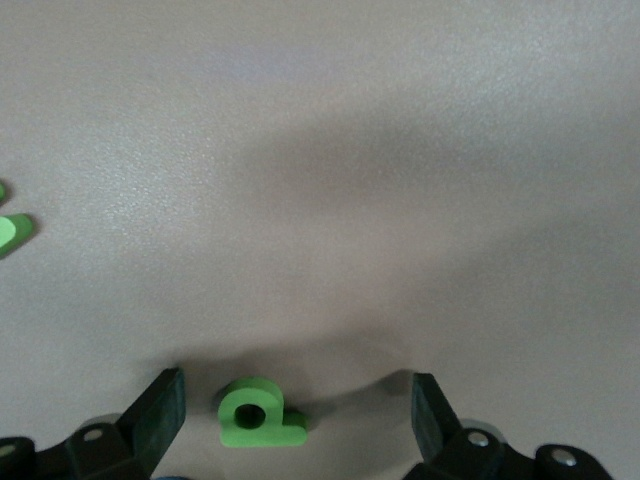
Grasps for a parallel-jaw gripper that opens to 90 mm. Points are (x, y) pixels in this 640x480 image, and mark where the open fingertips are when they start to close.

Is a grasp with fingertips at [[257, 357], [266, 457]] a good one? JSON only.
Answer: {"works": true}

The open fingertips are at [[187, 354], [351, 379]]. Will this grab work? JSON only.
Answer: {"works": false, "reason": "slips"}

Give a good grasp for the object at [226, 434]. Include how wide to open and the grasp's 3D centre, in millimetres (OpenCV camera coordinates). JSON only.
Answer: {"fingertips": [[264, 352], [264, 461]], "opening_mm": 46, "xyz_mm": [-22, 63, 148]}

